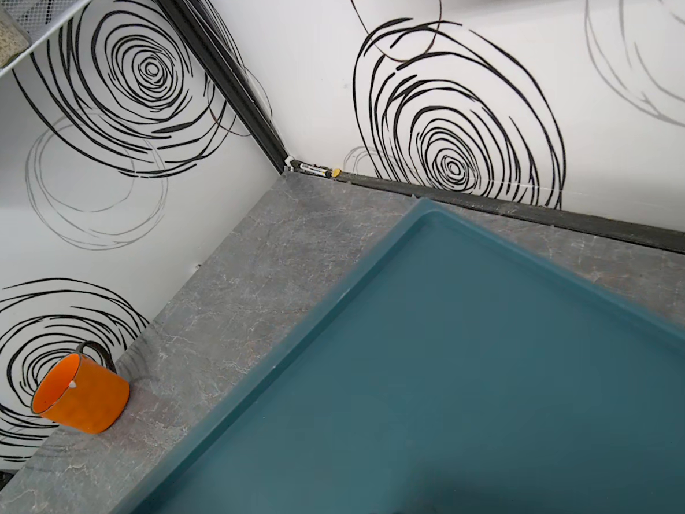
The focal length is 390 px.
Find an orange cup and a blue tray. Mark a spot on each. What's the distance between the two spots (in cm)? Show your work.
Orange cup: pixel (81, 396), depth ≈ 53.5 cm
Blue tray: pixel (644, 505), depth ≈ 8.6 cm
Gap in the image plane ≈ 47.2 cm
Depth gap = 53.5 − 8.6 = 44.9 cm
Total distance = √(gap in the image plane² + depth gap²) = √(47.2² + 44.9²) = 65.1 cm
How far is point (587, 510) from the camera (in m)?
0.090
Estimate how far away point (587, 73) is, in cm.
33.1
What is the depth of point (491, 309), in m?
0.124
